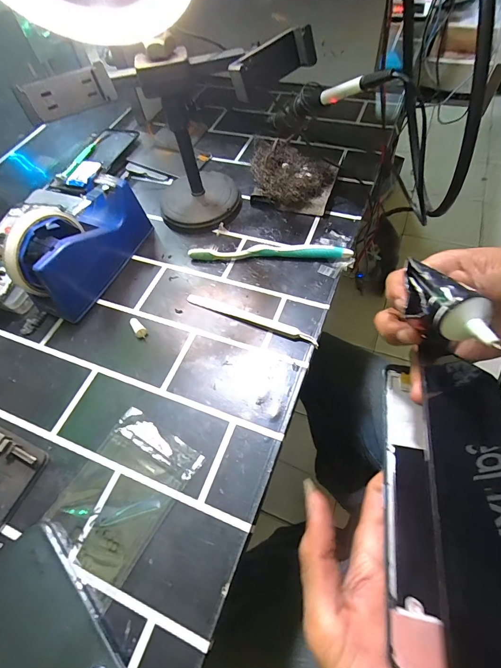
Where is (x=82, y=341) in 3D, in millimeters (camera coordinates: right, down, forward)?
(-178, 7, 360)

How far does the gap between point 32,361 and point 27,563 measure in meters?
0.179

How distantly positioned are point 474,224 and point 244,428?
63.85 inches

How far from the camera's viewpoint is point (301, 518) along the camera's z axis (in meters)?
0.958

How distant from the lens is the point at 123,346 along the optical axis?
1.151ft

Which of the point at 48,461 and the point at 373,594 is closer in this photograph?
the point at 373,594

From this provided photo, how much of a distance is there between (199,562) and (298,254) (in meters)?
0.301

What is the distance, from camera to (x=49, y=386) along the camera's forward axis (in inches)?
13.27

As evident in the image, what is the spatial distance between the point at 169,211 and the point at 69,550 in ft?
1.174

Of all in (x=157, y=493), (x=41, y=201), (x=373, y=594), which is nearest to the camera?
(x=373, y=594)

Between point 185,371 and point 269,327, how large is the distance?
0.094 meters

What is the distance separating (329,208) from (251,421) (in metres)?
0.281

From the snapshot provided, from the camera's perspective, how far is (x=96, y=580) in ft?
0.833

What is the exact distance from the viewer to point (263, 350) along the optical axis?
0.330 meters

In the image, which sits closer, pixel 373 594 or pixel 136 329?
pixel 373 594

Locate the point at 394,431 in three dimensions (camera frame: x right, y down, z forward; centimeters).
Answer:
(9.2, 6.2, 21.7)

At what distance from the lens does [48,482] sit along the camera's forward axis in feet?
0.957

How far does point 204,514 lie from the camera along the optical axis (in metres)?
0.267

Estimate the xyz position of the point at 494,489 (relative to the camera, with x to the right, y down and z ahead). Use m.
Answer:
(0.186, 0.118, 0.258)

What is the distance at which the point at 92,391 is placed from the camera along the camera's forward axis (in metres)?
0.330

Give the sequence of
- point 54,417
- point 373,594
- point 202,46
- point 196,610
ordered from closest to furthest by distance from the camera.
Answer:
point 373,594, point 196,610, point 54,417, point 202,46

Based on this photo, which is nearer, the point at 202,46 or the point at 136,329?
the point at 136,329

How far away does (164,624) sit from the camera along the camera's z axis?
0.781 ft
